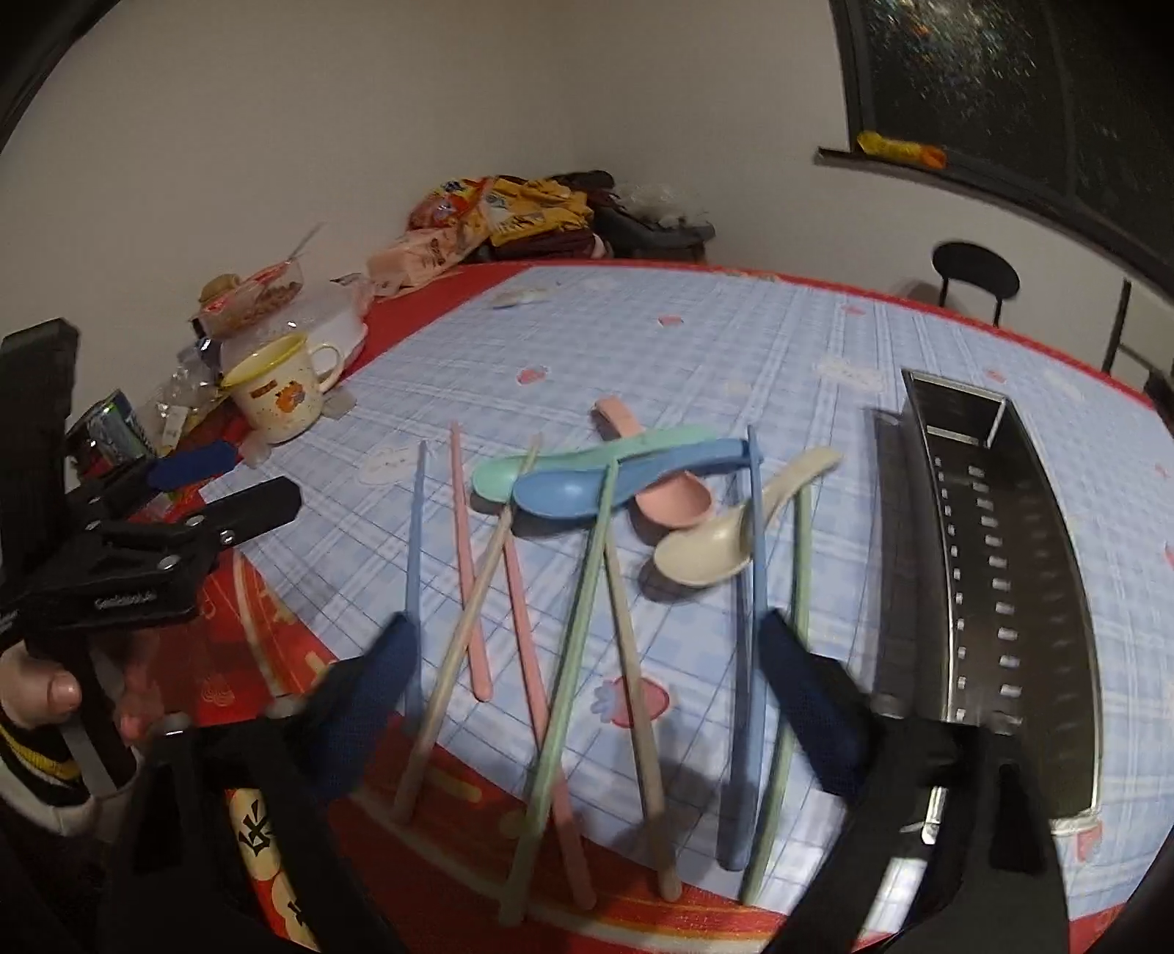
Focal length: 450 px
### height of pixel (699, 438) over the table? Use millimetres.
19 mm

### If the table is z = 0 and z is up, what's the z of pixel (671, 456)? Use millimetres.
20 mm

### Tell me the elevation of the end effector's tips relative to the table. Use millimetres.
65 mm

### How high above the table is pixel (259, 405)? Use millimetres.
53 mm

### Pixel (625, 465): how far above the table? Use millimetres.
18 mm

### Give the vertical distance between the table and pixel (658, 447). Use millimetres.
21 mm

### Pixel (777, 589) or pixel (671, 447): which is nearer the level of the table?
pixel (777, 589)

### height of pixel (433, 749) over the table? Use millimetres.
0 mm

